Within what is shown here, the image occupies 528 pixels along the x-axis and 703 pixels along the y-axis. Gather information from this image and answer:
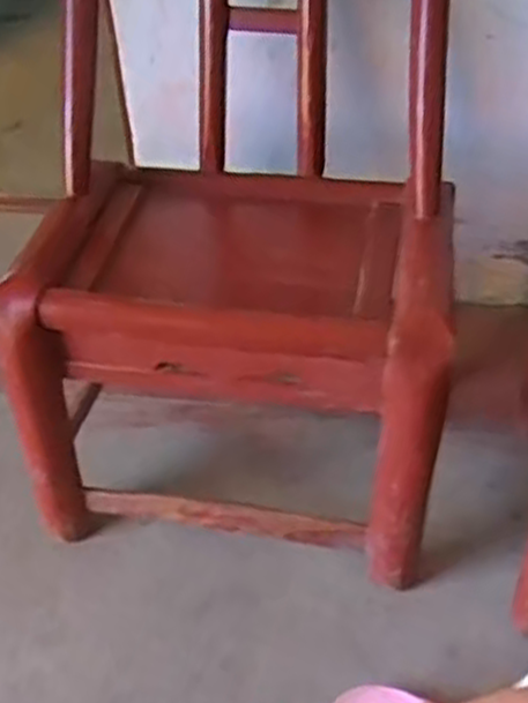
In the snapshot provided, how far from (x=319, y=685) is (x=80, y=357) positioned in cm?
36.9

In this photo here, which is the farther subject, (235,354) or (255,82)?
(255,82)

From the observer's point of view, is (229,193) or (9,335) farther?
(229,193)

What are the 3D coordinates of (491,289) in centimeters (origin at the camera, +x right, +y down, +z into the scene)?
(29.1, -8.0, 118.5)

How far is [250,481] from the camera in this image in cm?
99.1

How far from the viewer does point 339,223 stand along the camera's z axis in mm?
906

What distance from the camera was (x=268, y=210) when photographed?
905 mm

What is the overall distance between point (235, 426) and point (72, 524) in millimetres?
210

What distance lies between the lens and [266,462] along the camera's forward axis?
3.322 feet

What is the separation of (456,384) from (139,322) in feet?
1.497

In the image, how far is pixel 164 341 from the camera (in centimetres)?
76.7

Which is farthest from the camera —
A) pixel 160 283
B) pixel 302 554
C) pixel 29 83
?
pixel 29 83

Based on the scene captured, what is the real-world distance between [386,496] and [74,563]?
32.4cm

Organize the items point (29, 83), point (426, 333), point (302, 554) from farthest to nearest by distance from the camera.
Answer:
point (29, 83), point (302, 554), point (426, 333)

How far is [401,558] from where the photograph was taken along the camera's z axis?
2.831ft

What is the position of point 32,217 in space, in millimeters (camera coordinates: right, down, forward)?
(-326, -189, 1293)

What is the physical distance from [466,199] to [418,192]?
1.020ft

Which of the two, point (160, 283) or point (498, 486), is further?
point (498, 486)

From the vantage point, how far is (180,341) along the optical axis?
0.766m

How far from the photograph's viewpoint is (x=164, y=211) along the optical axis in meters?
0.900

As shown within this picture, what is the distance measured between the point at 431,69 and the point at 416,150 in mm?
73

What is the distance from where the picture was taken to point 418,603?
88.3 centimetres

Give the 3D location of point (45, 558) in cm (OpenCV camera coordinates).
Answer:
(-21.6, 20.4, 93.3)
